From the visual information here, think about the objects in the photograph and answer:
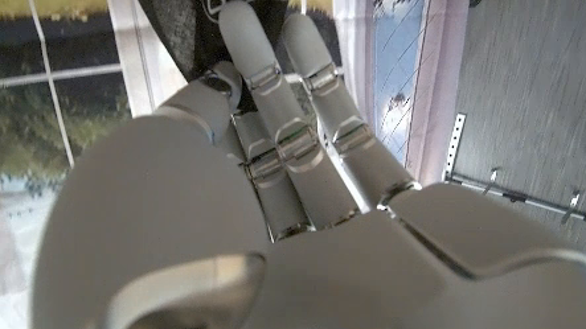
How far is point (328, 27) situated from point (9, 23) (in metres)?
0.428

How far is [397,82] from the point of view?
0.645 metres

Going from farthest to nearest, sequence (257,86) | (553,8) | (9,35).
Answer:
(553,8) > (9,35) > (257,86)

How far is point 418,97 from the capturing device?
2.226 ft

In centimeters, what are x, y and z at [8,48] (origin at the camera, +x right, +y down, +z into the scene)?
(-30.5, -11.5, 28.0)

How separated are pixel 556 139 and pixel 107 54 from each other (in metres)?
1.686

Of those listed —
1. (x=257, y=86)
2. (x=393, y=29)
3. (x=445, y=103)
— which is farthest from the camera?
(x=445, y=103)

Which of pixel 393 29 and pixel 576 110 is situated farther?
pixel 576 110

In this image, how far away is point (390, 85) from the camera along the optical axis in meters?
0.639

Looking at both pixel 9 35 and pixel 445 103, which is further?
pixel 445 103

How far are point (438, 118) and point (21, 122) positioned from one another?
758mm

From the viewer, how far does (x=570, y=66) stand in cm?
127.1

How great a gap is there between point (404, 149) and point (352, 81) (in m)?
0.227

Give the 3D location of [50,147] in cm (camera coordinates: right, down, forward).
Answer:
(-27.3, -1.8, 30.2)

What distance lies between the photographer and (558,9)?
4.074ft

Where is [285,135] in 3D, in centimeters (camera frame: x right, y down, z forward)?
(-0.4, -1.0, 11.5)

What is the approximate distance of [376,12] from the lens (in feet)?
1.890

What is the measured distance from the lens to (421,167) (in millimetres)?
739

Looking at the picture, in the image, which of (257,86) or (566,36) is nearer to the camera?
(257,86)

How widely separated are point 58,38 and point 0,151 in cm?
13.0

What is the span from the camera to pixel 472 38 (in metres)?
1.463

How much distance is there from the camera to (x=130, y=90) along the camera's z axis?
329 millimetres

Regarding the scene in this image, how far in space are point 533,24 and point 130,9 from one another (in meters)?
1.550
